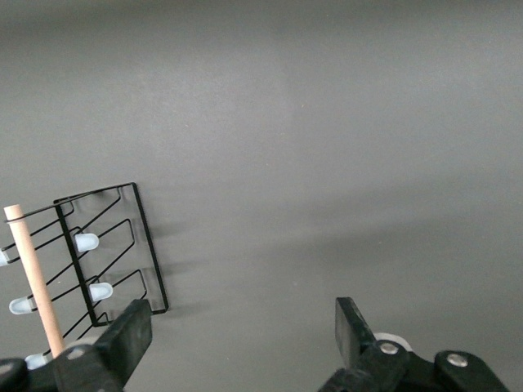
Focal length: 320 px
Prompt: how much further does the gripper need to advance to be level with the wooden rod handle seen at x=13, y=211
Round it.
Response: 15 cm

Prompt: Should the end effector go left or right so it's aligned with the wooden rod handle seen at x=13, y=211?
Response: Left

Prompt: In the image seen by the wrist camera, must the arm shift upward or downward to aim at the wooden rod handle seen at x=13, y=211?
Response: Up

